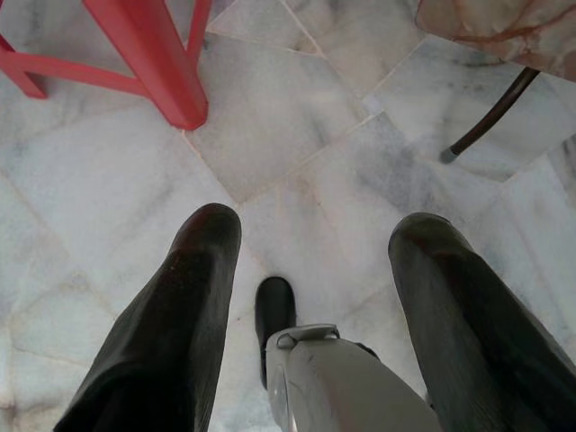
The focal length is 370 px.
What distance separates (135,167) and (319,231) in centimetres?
34.9

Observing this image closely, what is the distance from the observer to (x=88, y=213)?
0.642m

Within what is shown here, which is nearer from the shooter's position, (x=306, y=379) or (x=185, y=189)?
(x=306, y=379)

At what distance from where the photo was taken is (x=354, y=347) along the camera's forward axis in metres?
0.267

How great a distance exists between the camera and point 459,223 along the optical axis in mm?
679

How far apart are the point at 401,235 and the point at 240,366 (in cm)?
60.0

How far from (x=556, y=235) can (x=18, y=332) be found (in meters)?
0.983

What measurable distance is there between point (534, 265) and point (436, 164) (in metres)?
0.264

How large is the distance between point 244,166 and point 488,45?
41.2 cm

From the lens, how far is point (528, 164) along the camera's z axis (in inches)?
27.68

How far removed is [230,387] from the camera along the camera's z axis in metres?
0.625

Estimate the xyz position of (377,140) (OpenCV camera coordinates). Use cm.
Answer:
(16.7, -14.1, 68.6)

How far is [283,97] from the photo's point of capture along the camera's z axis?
2.251 ft

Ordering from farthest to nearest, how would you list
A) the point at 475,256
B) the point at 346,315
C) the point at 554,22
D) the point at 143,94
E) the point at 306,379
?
1. the point at 346,315
2. the point at 143,94
3. the point at 554,22
4. the point at 306,379
5. the point at 475,256

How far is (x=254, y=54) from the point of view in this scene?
694 millimetres

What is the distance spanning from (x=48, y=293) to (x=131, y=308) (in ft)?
2.265

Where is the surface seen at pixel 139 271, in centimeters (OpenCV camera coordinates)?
(-25.7, 9.6, 63.2)

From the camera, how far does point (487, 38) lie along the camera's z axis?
0.433 meters

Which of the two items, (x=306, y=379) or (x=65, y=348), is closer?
(x=306, y=379)

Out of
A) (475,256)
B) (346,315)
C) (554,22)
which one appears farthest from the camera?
(346,315)

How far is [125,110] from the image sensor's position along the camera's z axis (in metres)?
0.664

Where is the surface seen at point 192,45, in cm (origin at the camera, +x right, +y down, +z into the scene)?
(-15.1, -26.8, 57.2)

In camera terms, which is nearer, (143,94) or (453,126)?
(143,94)
